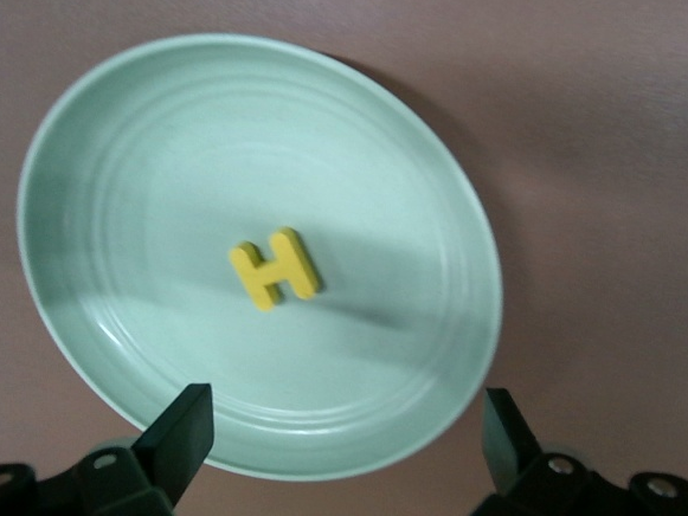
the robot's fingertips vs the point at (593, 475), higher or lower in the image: higher
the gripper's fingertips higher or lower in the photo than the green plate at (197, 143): lower
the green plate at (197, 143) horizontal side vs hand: left
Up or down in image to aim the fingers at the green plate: up
